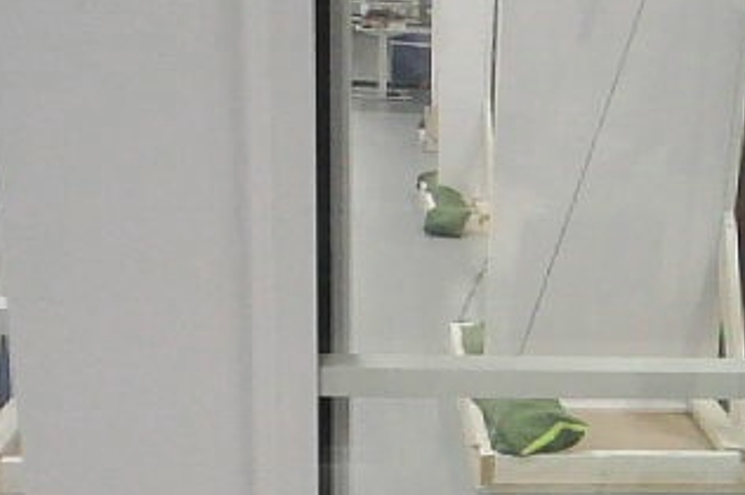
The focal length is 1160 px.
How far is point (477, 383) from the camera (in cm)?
35.5
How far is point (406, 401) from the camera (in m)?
0.36
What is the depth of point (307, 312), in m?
0.32
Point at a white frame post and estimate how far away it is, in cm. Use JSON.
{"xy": [156, 373], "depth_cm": 32.2}
